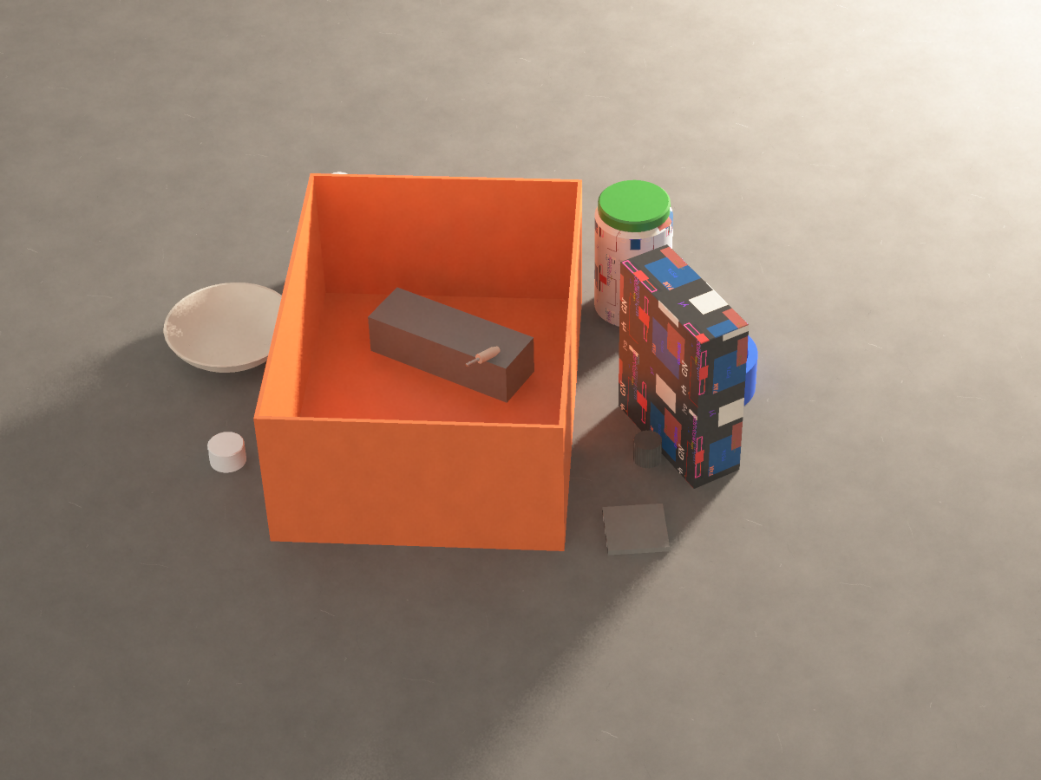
Are the camera and the box at (682, 364) separated by more than 1 metre? Write 1 for yes and 0 for no.
Answer:
1
What's the camera depth reading for the bowl at (224, 327)? (in meters) Roughly is fine.
Answer:
Approximately 2.5 metres.
From the camera's point of view, is the block at (451, 344) or pixel (68, 750) farther away?
Answer:
The block at (451, 344) is the more distant one.
What's the depth to the plug at (485, 355)? (in meters) Roughly is fine.
Answer:
I'd estimate 2.3 metres.
Is the distance from the camera to pixel (1016, 259) smaller than the distance from the camera to pixel (446, 505)? Write 1 for yes and 0 for no.
Answer:
0
Tell me the distance from the camera to pixel (335, 369). (in meters) Roughly is fine.
Answer:
Depth: 2.4 metres.
What's the camera's distance to pixel (1030, 491)? (in meters) Roughly is fine.
Answer:
About 2.3 metres from the camera.
Depth of pixel (743, 396) from the viewer? (in meters) Roughly is fine.
Answer:
The depth is 2.2 metres.
